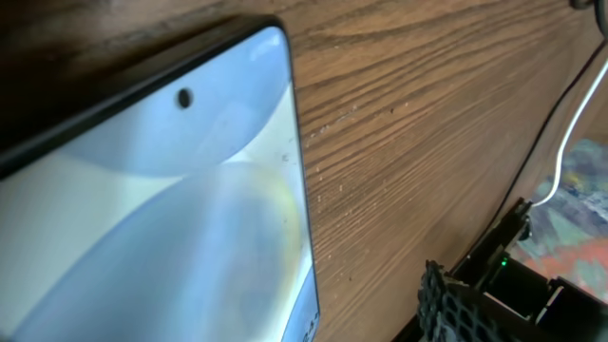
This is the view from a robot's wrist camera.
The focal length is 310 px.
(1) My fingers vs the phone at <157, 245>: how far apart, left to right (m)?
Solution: left 0.035 m
